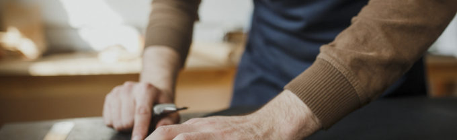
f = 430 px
The ribbed sweater cuff seen at [325, 92] — how wide is it in reality? Tell me briefly.
8.3 centimeters
